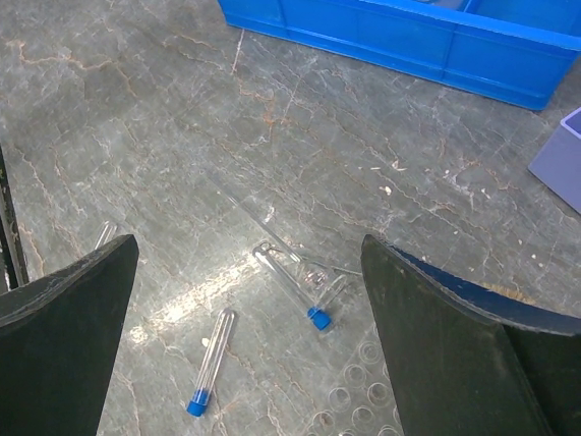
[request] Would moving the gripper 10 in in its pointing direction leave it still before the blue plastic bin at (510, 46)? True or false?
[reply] False
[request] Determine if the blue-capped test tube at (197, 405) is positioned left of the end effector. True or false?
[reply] True
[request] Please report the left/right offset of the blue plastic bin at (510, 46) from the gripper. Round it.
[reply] From here, 8 in right.
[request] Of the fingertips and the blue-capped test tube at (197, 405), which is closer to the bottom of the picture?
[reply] The blue-capped test tube at (197, 405) is nearer the bottom of the picture than the fingertips.
